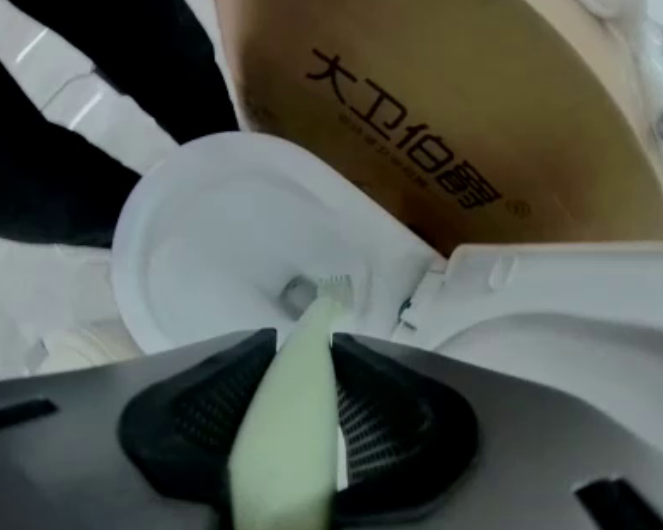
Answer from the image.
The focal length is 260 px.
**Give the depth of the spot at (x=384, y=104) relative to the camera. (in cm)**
30.6 centimetres

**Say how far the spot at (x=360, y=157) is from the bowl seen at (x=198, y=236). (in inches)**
12.8 inches

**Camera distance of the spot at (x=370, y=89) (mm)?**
295 millimetres

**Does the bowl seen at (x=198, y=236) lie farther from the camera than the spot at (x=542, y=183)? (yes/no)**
yes

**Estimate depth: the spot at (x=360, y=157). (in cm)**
45.0 centimetres

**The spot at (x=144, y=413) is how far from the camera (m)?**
0.049 metres

